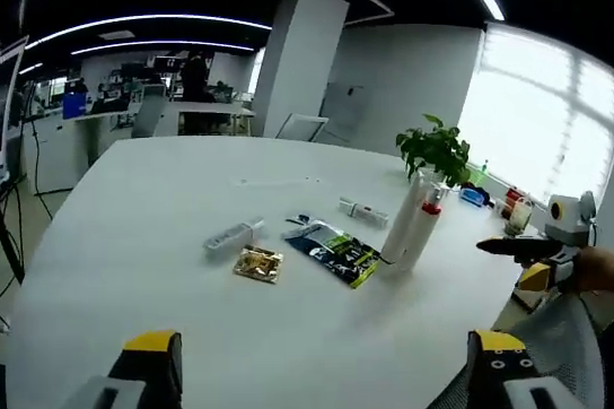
Moving the shiny gold packet over to the white bottle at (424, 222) requires a horizontal shift in the frame to the right.
Against the shiny gold packet, in depth from the camera, the green plant is farther.
The green plant, when compared with the shiny gold packet in the photo, sits on the right.
the green plant is the destination; in depth from the camera, the white bottle goes farther
Vertical direction of the green plant from the shiny gold packet in the frame: up
Considering only the image's vertical axis, the way the green plant lies from the white bottle is up.
